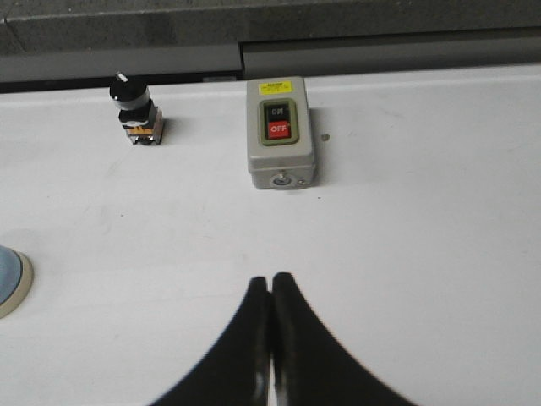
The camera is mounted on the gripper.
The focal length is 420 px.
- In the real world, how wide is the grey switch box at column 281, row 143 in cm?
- 5.5 cm
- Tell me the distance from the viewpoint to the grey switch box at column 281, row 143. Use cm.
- 35.4 cm
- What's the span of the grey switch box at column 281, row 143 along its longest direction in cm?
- 10.7 cm
